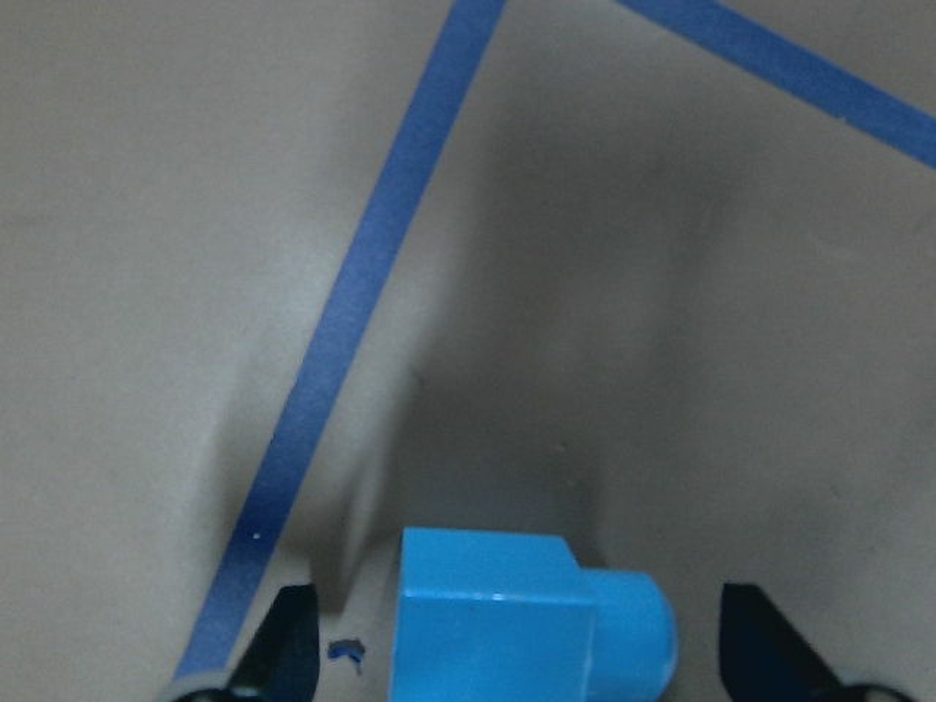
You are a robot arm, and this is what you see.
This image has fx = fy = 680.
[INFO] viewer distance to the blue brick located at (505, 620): 12.8 cm
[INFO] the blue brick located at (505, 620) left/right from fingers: left: 0.6 cm
